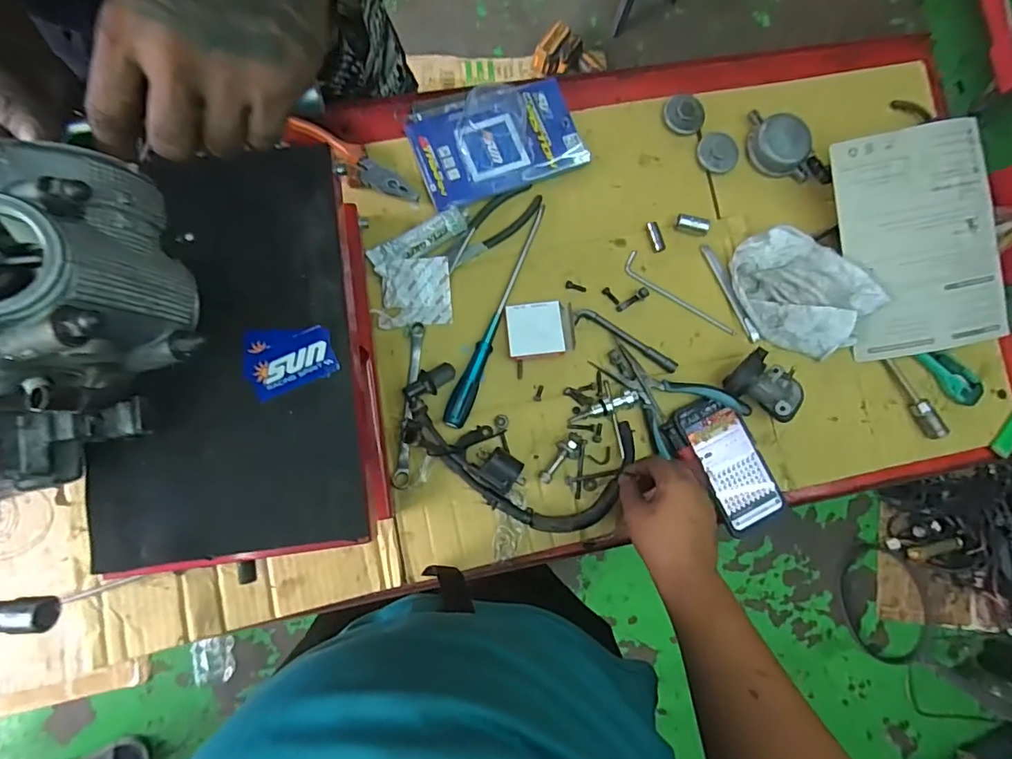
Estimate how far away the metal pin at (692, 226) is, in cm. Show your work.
Edge pixels: (675, 221), (710, 229)
Real size: about 4.6 cm
Size in pixels = sqrt((710 - 675)^2 + (229 - 221)^2) = 36 px
Focal length: about 520 px
Depth = focal length * real size / size in pixels = 520 * 4.6 / 36 = 66.4 cm
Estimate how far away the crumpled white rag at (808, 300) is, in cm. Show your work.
Edge pixels: (729, 261), (855, 339)
Real size: about 18.4 cm
Size in pixels = sqrt((855 - 729)^2 + (339 - 261)^2) = 148 px
Depth = focal length * real size / size in pixels = 520 * 18.4 / 148 = 64.6 cm
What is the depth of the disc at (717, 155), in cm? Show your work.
Edge pixels: (696, 153), (739, 153)
Real size: about 5.6 cm
Size in pixels = 739 - 696 = 43 px
Depth = focal length * real size / size in pixels = 520 * 5.6 / 43 = 67.7 cm
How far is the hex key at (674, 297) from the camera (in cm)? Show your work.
Edge pixels: (630, 252), (733, 335)
Real size: about 16.7 cm
Size in pixels = sqrt((733 - 630)^2 + (335 - 252)^2) = 132 px
Depth = focal length * real size / size in pixels = 520 * 16.7 / 132 = 65.8 cm
